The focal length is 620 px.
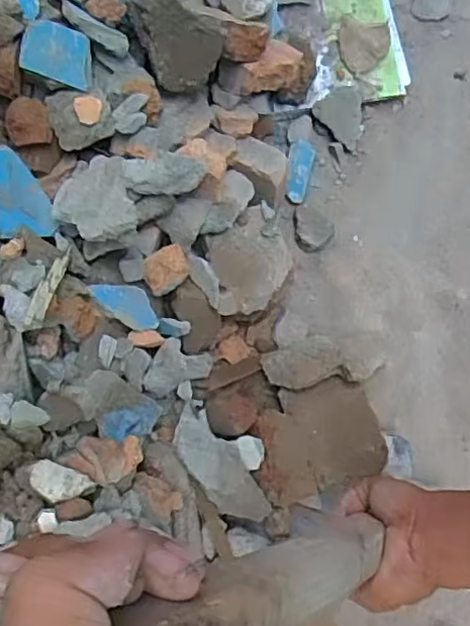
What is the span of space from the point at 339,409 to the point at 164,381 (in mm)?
248

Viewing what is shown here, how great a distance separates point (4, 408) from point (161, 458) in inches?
8.25

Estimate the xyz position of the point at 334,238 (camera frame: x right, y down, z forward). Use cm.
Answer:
(14.6, -10.9, 89.8)

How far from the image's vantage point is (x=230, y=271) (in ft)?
2.510

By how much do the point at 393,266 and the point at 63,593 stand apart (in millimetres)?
813

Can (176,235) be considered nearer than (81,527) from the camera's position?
No

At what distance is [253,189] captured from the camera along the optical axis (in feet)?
2.716

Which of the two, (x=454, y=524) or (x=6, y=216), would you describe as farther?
(x=6, y=216)

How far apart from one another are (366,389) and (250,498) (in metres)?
0.232

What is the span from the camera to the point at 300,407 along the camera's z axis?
0.808 metres

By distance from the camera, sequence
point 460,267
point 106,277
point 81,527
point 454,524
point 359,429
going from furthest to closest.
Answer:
point 460,267 > point 359,429 > point 106,277 > point 81,527 > point 454,524

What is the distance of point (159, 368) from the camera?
2.309 ft

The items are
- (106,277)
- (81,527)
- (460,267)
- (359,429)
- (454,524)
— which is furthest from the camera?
(460,267)

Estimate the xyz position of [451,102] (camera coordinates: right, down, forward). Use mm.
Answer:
(341, -332, 951)

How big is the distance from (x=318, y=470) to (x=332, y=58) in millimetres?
608

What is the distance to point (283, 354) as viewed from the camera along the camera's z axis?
833mm

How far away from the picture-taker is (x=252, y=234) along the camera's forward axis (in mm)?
810

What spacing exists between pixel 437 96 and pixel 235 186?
0.382 meters

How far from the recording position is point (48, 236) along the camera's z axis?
2.178 ft

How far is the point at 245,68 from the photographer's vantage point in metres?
0.767

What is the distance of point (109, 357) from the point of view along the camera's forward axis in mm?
688

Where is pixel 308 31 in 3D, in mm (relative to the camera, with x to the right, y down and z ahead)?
(114, -433, 926)

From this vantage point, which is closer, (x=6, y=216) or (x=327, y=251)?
(x=6, y=216)
